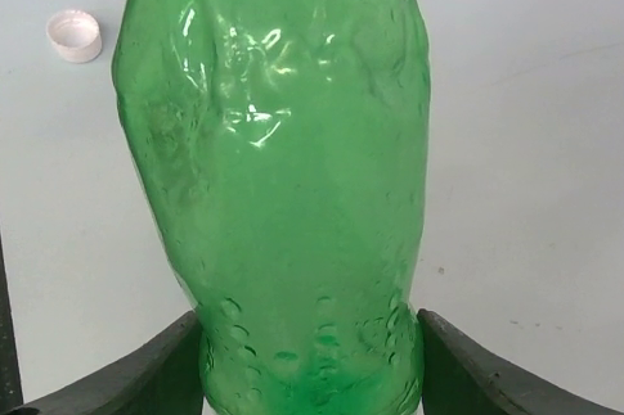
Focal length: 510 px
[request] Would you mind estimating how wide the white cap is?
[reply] 3.3 cm
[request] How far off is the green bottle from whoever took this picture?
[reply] 7.7 cm
